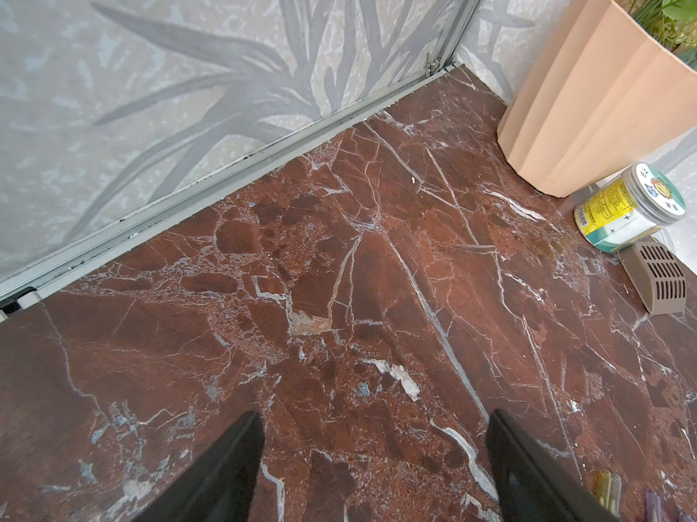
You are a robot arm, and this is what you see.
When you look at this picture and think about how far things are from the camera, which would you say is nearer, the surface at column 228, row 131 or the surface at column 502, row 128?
the surface at column 228, row 131
